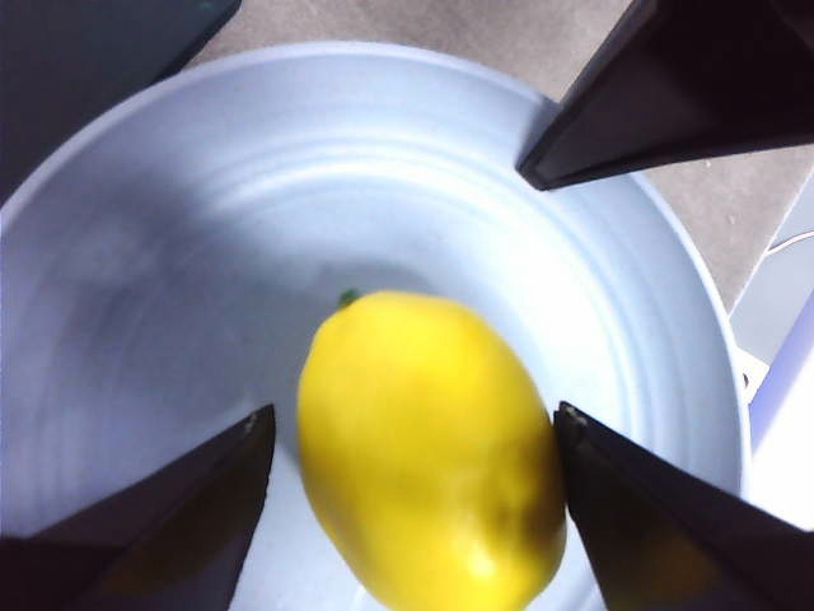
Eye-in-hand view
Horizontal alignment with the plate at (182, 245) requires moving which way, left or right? Going by the photo, left.
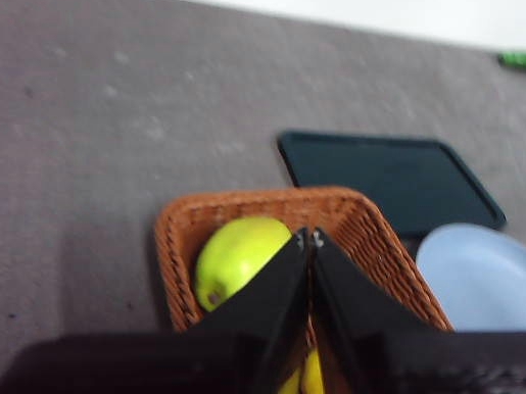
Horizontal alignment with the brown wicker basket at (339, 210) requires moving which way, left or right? Going by the photo, right.
